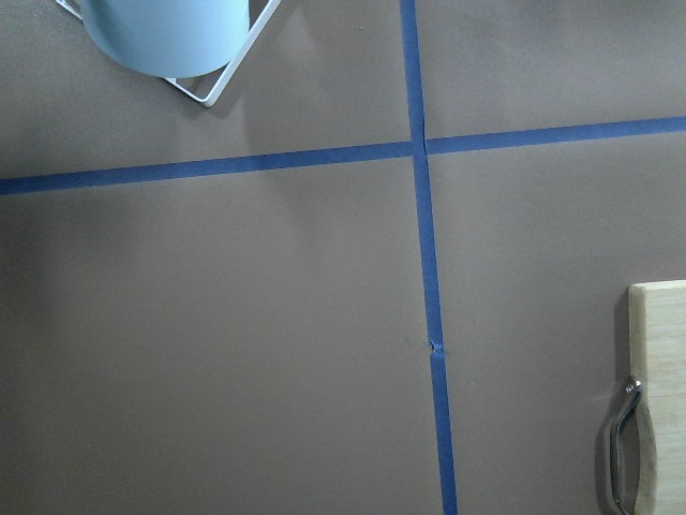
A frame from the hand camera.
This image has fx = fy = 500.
Tell me the distance between the camera and the spot at pixel [420, 328]. I need it in mm. Answer in a sentence. -> The z-distance from the camera to the spot at pixel [420, 328] is 331 mm.
How far off is the spot at pixel [539, 109] from whoever took this picture in mm? Answer in a sentence. -> From the look of it, the spot at pixel [539, 109] is 325 mm from the camera.
please estimate depth for the spot at pixel [106, 484]
I need it in mm. Answer in a sentence. -> The spot at pixel [106, 484] appears at a camera distance of 331 mm.
Depth estimate for the spot at pixel [588, 390], please. I need it in mm. Answer in a sentence. -> The z-distance from the camera to the spot at pixel [588, 390] is 338 mm.
What's the depth to the spot at pixel [154, 122] in mm? Answer in a sentence. -> The spot at pixel [154, 122] lies at roughly 317 mm from the camera.
How far apart, point to point, are the spot at pixel [420, 328] and the spot at pixel [106, 484] in mm? Answer in a sentence. -> The 3D distance between the spot at pixel [420, 328] and the spot at pixel [106, 484] comes to 234 mm.
